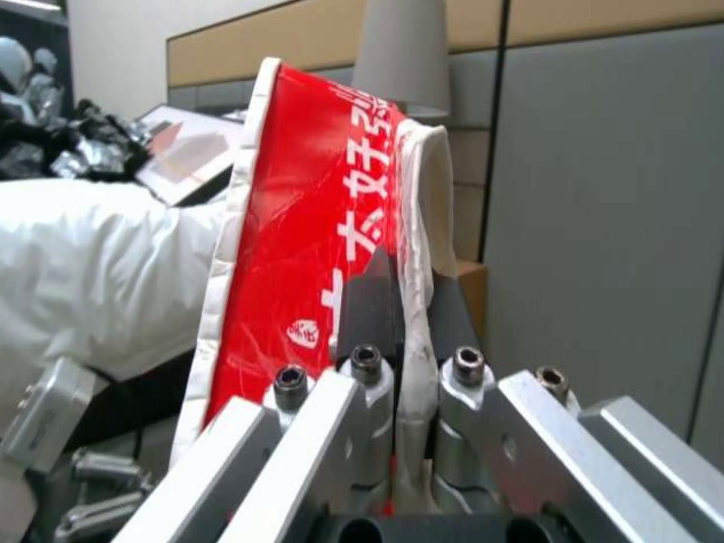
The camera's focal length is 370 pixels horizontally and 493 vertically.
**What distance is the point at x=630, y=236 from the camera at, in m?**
About 0.901 meters from the camera.

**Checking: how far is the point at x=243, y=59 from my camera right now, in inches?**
Its depth is about 73.4 inches.

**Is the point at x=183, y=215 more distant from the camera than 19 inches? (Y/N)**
Y.

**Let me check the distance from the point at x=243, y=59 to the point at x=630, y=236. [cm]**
That's roughly 174.1 centimeters.

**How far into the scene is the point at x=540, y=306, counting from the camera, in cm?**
The point at x=540, y=306 sits about 106.8 centimeters away.

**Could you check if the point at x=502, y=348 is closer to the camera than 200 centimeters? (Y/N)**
Y.

